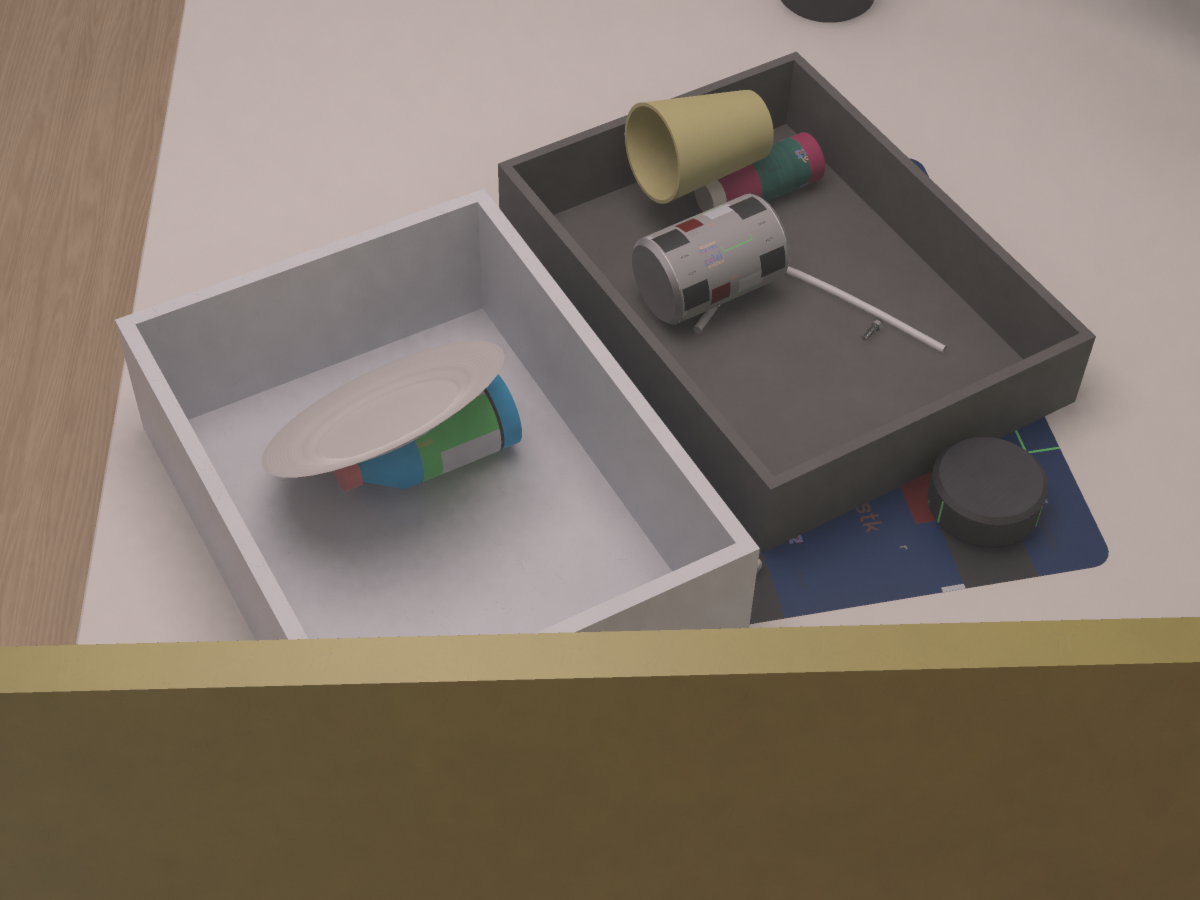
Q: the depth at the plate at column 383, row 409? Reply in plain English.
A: The scene depth at the plate at column 383, row 409 is 1.36 m.
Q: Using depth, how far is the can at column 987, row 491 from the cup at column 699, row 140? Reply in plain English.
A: The estimated distance from the cup at column 699, row 140 to the can at column 987, row 491 is 0.37 m.
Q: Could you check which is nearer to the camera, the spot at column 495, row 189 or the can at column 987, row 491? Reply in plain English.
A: Between the spot at column 495, row 189 and the can at column 987, row 491, the one that comes first in depth is the can at column 987, row 491.
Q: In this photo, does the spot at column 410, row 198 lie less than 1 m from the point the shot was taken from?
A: No.
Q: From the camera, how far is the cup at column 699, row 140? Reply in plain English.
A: The camera is separated from the cup at column 699, row 140 by 1.50 m.
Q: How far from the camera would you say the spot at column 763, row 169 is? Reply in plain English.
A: The range from the camera to the spot at column 763, row 169 is 1.57 m.
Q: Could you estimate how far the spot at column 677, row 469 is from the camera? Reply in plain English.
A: From where the picture was taken, the spot at column 677, row 469 is about 1.26 m away.
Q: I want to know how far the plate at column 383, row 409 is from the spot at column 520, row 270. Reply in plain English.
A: In the real scene, the plate at column 383, row 409 and the spot at column 520, row 270 are separated by 0.15 m, point to point.
